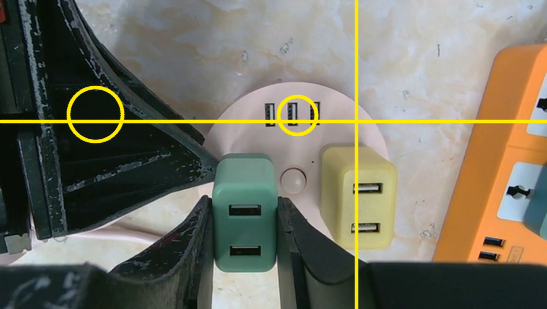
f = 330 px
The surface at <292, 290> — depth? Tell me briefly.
Roughly 0.084m from the viewpoint.
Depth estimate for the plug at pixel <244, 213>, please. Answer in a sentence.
I'd say 0.128m.
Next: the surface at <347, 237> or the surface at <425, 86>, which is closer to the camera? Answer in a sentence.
The closer one is the surface at <347, 237>.
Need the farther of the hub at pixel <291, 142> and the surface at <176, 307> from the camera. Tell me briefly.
the hub at pixel <291, 142>
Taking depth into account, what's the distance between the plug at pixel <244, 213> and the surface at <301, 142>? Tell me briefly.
Somewhere around 0.065m.
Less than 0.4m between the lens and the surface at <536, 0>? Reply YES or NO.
YES
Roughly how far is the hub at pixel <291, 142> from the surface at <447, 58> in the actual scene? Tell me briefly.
roughly 0.110m
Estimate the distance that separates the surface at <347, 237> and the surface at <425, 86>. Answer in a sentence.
It comes to 0.116m.
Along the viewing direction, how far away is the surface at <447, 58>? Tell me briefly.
0.201m.
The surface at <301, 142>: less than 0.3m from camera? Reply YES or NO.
YES
